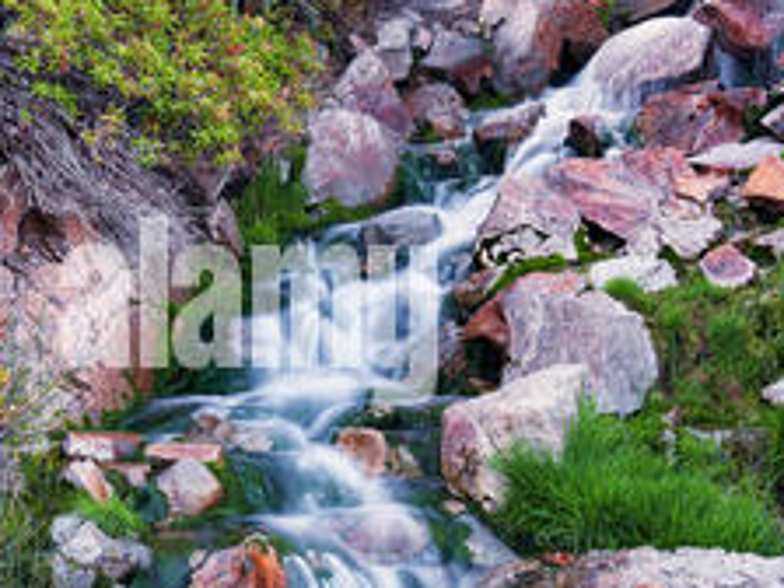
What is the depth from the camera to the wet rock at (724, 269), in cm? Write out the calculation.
Edge pixels: (698, 266), (757, 266)
True size across the view: about 41.7 cm
Size in the image = 757 - 698 = 59 px
Focal length: about 1030 px
Distance from the camera = focal length * true size / size in the image = 1030 * 41.7 / 59 = 728.0 cm
